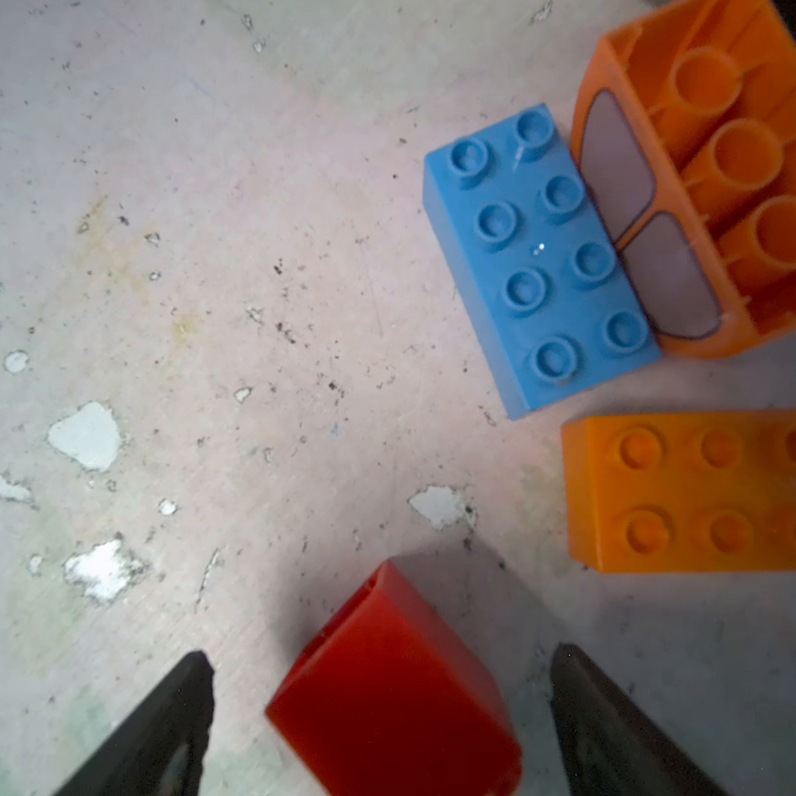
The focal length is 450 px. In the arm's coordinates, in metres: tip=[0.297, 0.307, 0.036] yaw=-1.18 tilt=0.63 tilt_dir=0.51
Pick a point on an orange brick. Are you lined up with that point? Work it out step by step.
Orange brick: at (692, 493)
Spot straight below the gripper: (371, 667)
Gap right in the image ≈ 0.068 m
Gap up in the image ≈ 0.035 m
Image right, in the arm's axes = (cos(yaw), sin(yaw)) = (cos(-1.18), sin(-1.18)) = (0.381, -0.925)
Image up, in the arm's axes = (-sin(yaw), cos(yaw)) = (0.925, 0.381)
Move = gap right · image right + gap up · image up = 0.068 · (0.381, -0.925) + 0.035 · (0.925, 0.381) = (0.058, -0.050) m
Goal = tip + move = (0.297, 0.307) + (0.058, -0.050) = (0.355, 0.257) m
Distance to move = √(0.058² + (-0.050)²) = 0.077 m
Lined up (within 0.02 m)? 0.077 ≥ 0.02, so no
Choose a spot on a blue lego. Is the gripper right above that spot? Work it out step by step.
Blue lego: at (542, 283)
Spot straight below the gripper: (371, 667)
Gap right in the image ≈ 0.038 m
Gap up in the image ≈ 0.076 m
Image right, in the arm's axes = (cos(yaw), sin(yaw)) = (cos(-1.18), sin(-1.18)) = (0.381, -0.925)
Image up, in the arm's axes = (-sin(yaw), cos(yaw)) = (0.925, 0.381)
Move = gap right · image right + gap up · image up = 0.038 · (0.381, -0.925) + 0.076 · (0.925, 0.381) = (0.085, -0.006) m
Goal = tip + move = (0.297, 0.307) + (0.085, -0.006) = (0.382, 0.301) m
Distance to move = √(0.085² + (-0.006)²) = 0.085 m
Lined up (within 0.02 m)? 0.085 ≥ 0.02, so no
